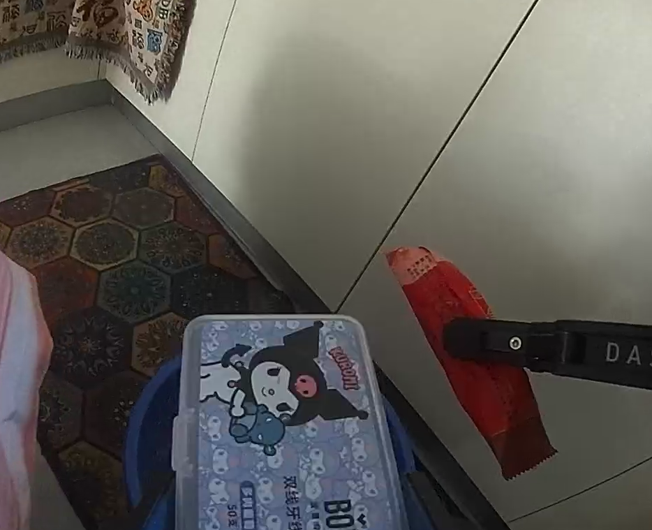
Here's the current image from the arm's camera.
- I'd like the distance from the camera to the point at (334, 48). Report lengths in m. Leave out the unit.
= 0.510
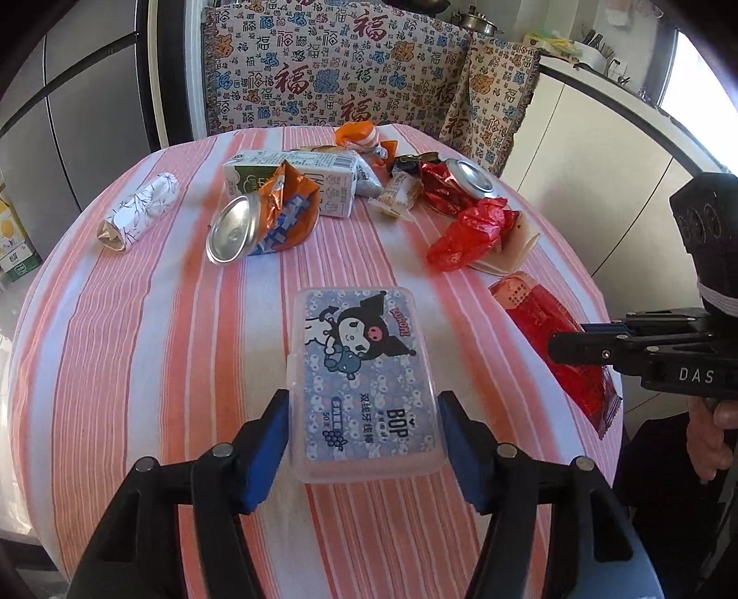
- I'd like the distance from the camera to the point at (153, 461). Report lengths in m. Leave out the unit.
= 0.061
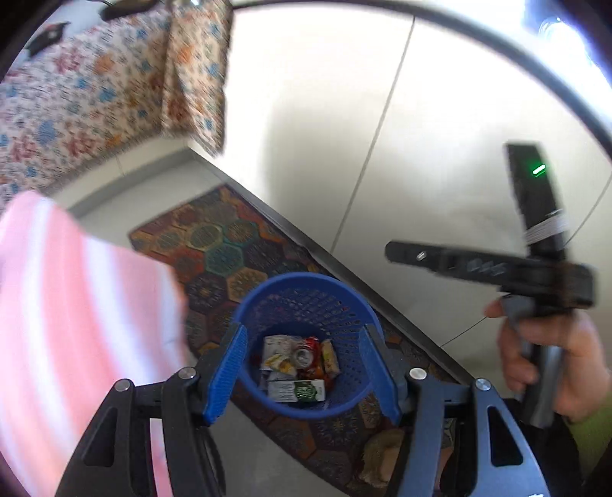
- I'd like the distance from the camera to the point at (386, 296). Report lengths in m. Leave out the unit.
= 0.594
